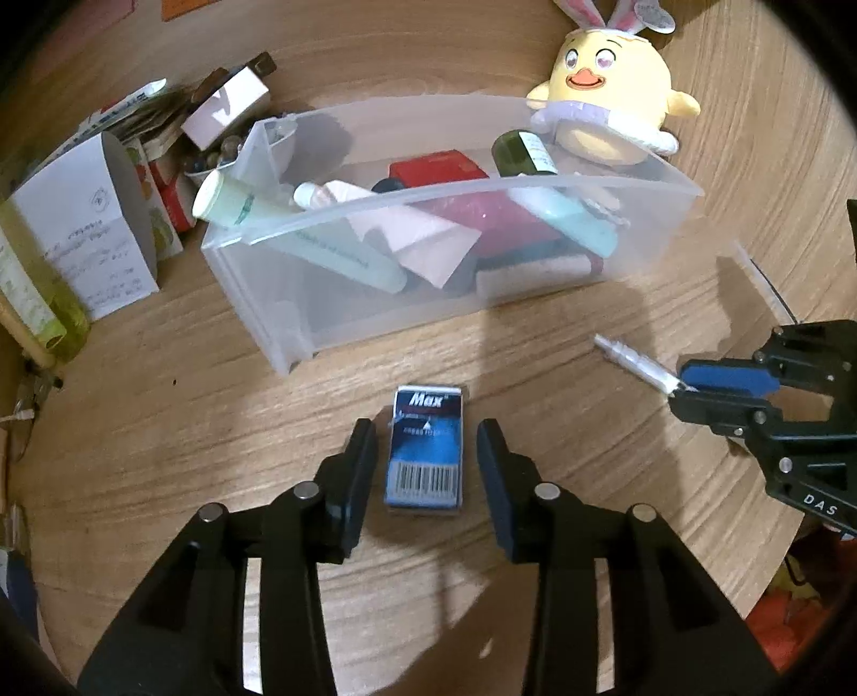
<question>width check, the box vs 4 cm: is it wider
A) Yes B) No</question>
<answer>B)</answer>
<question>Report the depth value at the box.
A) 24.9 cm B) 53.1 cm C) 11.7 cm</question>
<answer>C)</answer>
